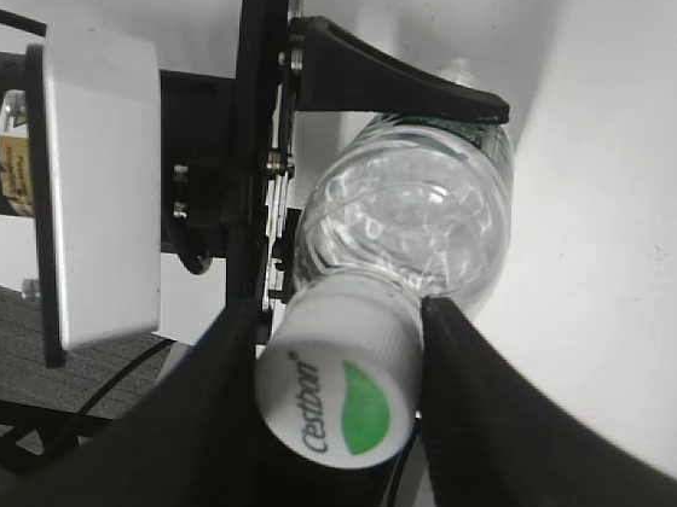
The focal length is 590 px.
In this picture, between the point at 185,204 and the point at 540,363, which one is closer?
the point at 185,204

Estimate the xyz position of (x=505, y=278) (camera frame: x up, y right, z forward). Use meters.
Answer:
(-0.012, 0.079, 0.280)

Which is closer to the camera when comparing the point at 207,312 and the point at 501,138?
the point at 501,138

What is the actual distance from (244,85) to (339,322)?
10.7cm

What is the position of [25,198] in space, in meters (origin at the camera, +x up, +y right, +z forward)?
(0.018, -0.101, 0.195)

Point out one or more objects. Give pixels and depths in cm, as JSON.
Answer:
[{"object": "cap", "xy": [339, 395], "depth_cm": 11.0}]

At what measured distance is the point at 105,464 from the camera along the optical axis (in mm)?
70

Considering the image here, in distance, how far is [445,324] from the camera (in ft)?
0.34

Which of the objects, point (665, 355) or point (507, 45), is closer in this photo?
point (507, 45)

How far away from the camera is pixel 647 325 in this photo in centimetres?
26.9

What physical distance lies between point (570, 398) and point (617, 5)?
184mm

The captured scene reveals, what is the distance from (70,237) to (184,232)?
6.2 centimetres

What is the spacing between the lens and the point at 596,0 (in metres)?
0.22

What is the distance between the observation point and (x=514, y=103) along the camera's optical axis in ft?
0.80

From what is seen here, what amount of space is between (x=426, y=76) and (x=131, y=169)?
0.348 feet

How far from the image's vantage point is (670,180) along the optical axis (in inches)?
9.41

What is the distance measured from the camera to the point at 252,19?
18.6 cm

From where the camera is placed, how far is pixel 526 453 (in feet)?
0.23
